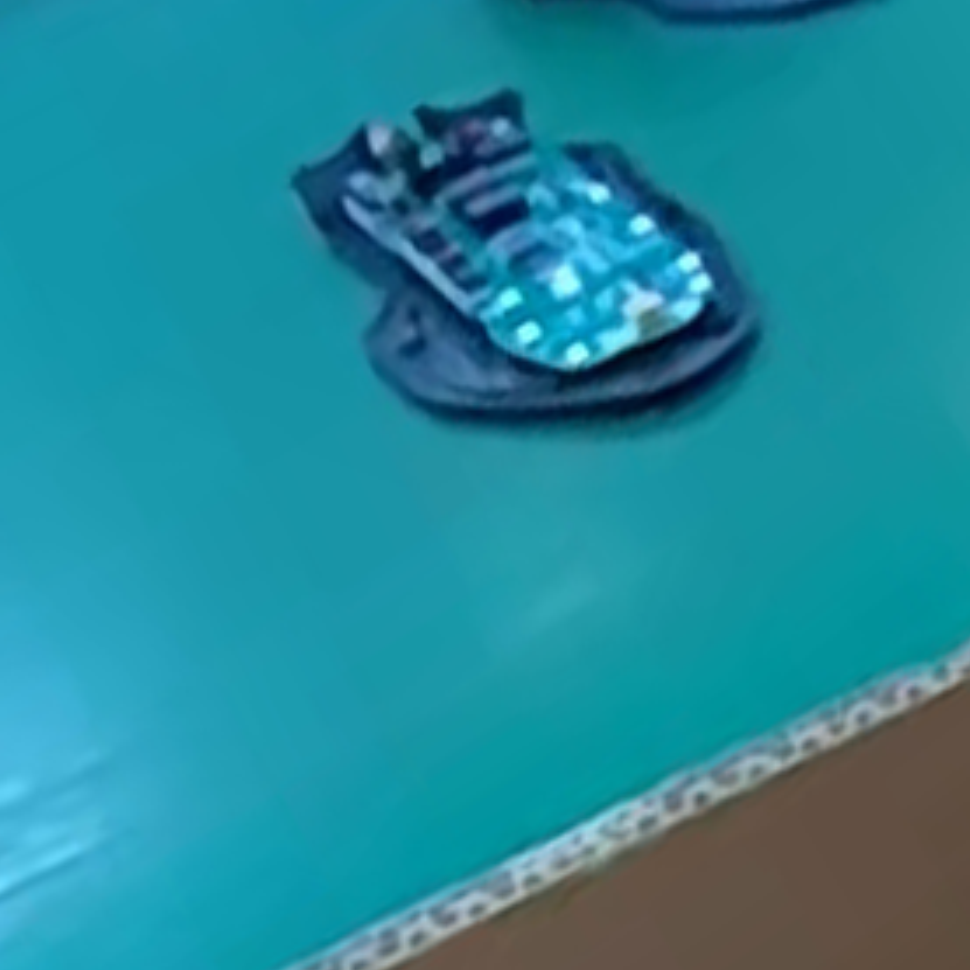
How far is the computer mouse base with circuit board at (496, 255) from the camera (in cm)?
55.8
